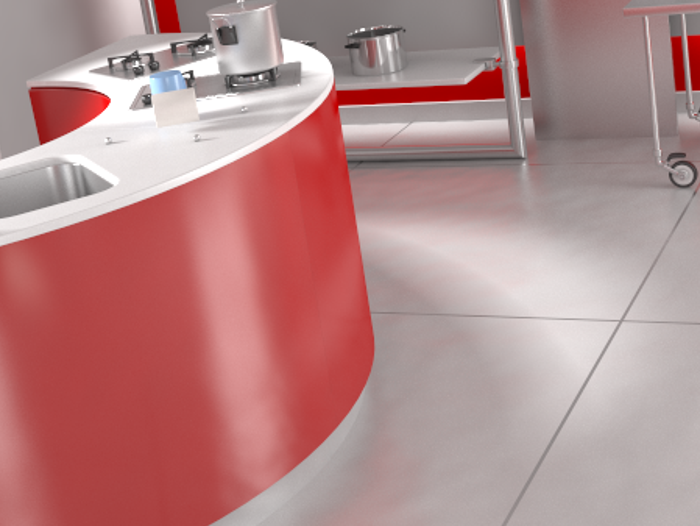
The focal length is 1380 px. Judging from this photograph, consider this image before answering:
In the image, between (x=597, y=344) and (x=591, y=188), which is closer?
(x=597, y=344)

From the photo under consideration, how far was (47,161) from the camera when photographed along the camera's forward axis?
3219mm

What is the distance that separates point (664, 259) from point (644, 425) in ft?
3.63

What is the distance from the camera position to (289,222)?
10.5 ft

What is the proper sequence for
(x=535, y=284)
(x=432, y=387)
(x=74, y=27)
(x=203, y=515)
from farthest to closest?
(x=74, y=27)
(x=535, y=284)
(x=432, y=387)
(x=203, y=515)

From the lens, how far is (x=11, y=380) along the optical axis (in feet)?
9.05

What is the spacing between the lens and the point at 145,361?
2.91 meters

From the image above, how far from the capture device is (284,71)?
3720mm

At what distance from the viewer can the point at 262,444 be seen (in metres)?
3.19

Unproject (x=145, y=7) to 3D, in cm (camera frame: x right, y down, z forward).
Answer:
(-92, -115, 613)

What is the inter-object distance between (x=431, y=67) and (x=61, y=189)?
269cm

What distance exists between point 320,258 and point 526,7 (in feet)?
8.85

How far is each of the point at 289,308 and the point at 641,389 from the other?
100cm

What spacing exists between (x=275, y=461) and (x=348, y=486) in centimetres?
23

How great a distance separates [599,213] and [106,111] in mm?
2041

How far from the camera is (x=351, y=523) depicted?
10.5ft

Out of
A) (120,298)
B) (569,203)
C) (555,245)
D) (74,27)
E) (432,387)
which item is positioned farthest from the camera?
(74,27)

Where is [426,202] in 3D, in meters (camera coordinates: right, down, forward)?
(0.29, -0.24, 5.35)

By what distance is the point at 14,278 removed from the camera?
2709 millimetres

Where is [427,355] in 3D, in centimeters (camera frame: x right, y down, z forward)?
(22, 26, 402)

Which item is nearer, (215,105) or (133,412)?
(133,412)

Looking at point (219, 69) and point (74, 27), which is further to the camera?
point (74, 27)

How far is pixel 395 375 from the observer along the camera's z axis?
3.92 meters
